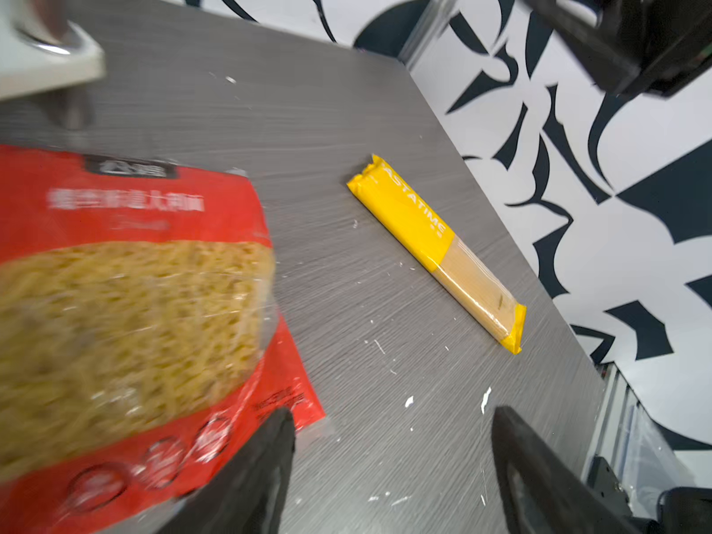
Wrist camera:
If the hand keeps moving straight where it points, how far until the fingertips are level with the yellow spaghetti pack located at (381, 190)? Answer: 0.303 metres.
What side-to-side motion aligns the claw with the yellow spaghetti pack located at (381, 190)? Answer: Left: 0.007 metres.
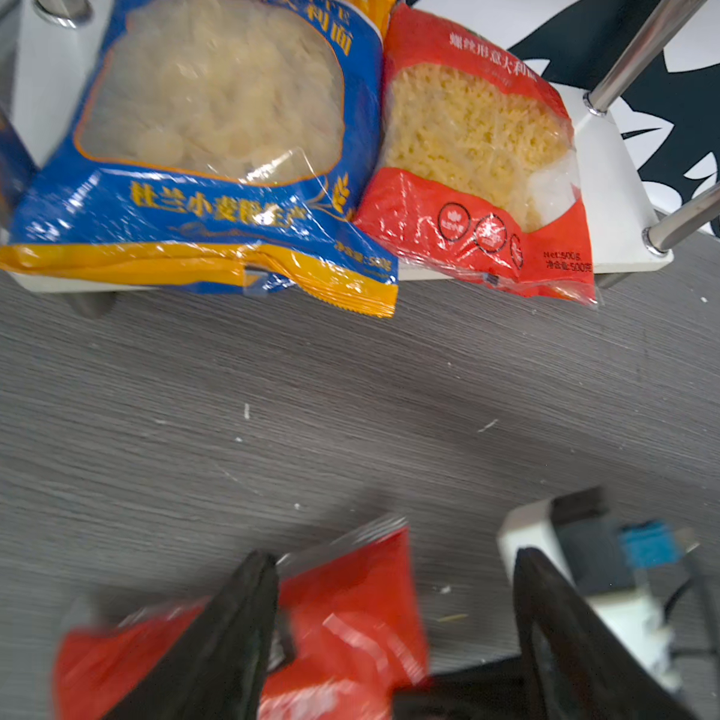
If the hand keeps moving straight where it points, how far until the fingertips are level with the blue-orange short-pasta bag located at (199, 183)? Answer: 0.132 metres.
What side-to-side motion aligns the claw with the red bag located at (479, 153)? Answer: Right: 0.061 metres.
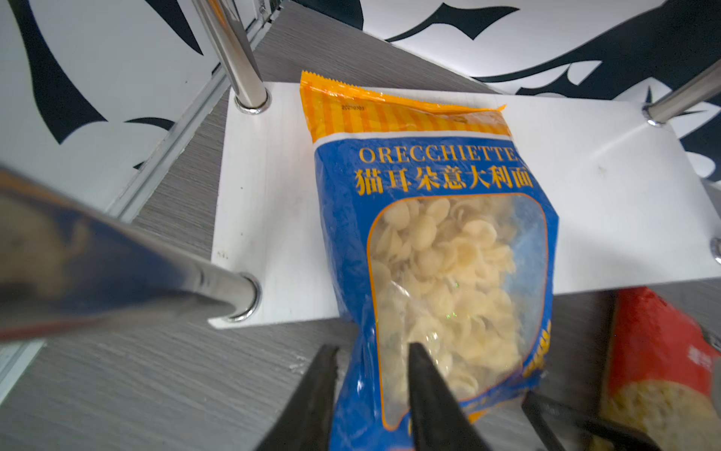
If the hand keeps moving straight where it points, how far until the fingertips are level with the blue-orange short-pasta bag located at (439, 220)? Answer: 0.084 metres.
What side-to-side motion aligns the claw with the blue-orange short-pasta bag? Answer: Right: 0.047 metres.
